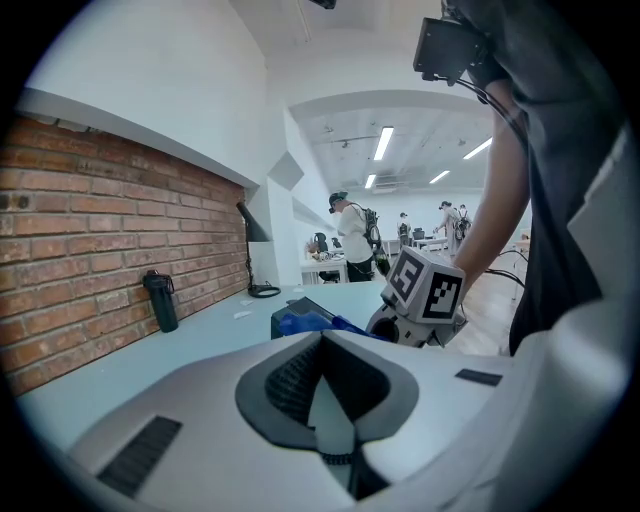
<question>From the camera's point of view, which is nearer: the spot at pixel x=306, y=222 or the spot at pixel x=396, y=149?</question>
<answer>the spot at pixel x=306, y=222</answer>
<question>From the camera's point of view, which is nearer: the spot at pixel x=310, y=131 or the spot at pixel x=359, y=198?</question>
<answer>the spot at pixel x=310, y=131</answer>
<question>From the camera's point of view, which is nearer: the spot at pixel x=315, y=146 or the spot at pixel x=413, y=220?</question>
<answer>the spot at pixel x=315, y=146</answer>
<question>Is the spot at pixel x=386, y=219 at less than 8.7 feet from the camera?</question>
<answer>nope</answer>
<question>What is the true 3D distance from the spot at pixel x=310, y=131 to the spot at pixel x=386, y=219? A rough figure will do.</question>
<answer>approximately 12 feet</answer>
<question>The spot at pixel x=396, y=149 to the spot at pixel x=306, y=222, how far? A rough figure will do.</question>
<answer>approximately 11 feet</answer>
